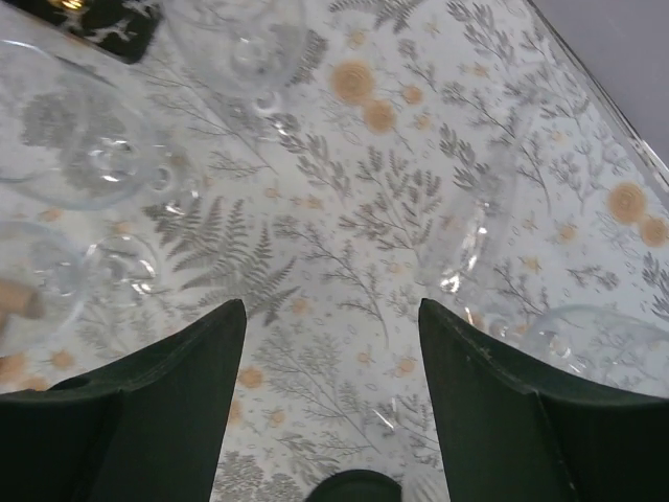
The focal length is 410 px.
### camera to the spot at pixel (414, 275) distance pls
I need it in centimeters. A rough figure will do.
39 centimeters.

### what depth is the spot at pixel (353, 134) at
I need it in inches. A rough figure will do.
15 inches.

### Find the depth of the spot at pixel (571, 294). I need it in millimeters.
398 millimeters.

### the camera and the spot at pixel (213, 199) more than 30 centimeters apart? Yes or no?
Yes.

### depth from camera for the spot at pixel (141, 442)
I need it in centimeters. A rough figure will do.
7 centimeters.

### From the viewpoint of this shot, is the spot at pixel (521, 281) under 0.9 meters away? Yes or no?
Yes.

